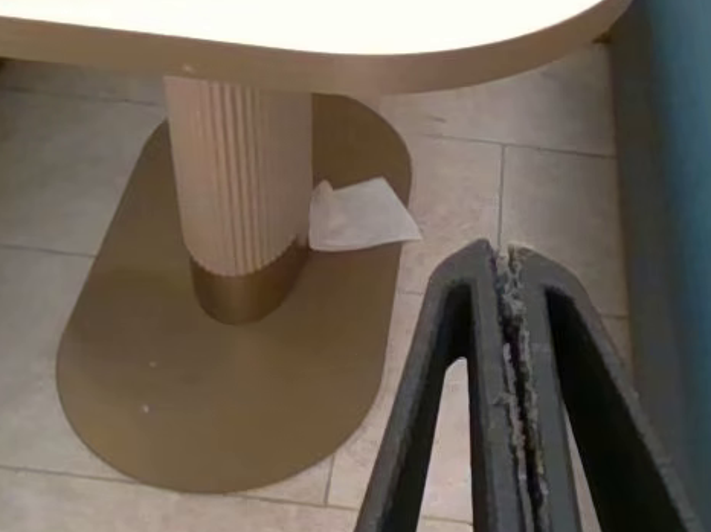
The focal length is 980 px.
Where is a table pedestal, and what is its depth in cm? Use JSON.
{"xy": [226, 328], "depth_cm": 117.8}
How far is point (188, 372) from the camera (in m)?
1.14
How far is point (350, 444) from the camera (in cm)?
109.3
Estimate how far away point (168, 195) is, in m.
1.32
